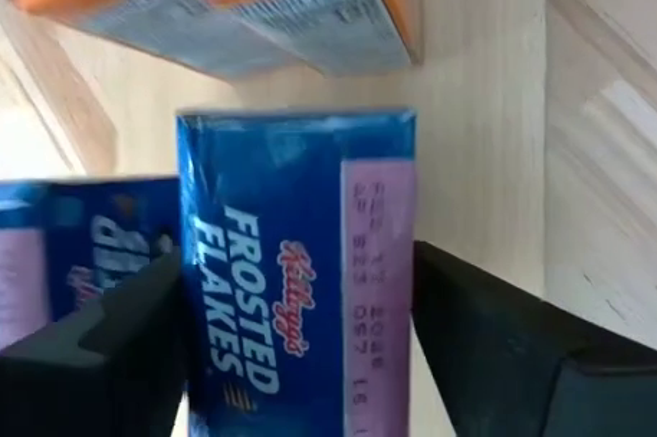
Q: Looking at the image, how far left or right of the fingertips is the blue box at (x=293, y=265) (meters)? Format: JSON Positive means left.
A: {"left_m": 0.006}
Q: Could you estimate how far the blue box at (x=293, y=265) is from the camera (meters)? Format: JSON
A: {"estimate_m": 0.079}
